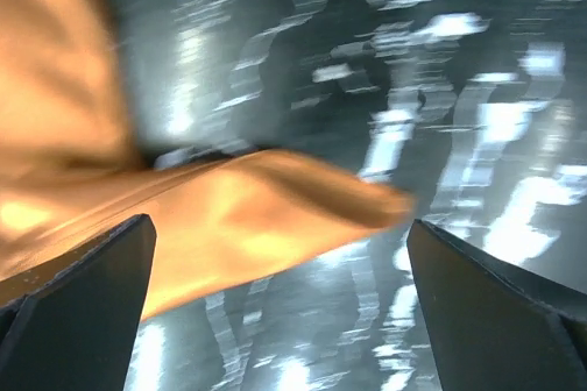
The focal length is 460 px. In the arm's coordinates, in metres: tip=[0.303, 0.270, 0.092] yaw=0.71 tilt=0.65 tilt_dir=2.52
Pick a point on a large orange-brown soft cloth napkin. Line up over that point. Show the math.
Large orange-brown soft cloth napkin: at (25, 166)
Going straight down, the gripper lands at: (306, 174)
Offset right in the image ≈ -0.148 m
Offset up in the image ≈ 0.002 m
Image right, in the arm's axes = (cos(yaw), sin(yaw)) = (cos(0.71), sin(0.71)) = (0.758, 0.652)
Image up, in the arm's axes = (-sin(yaw), cos(yaw)) = (-0.652, 0.758)
Move = offset right × image right + offset up × image up = -0.148 × (0.758, 0.652) + 0.002 × (-0.652, 0.758) = (-0.113, -0.095) m
Target = tip + move = (0.303, 0.270) + (-0.113, -0.095) = (0.190, 0.175) m
Distance to move = √((-0.113)² + (-0.095)²) = 0.148 m
Already lined up (within 0.02 m)? 0.148 ≥ 0.02, so no
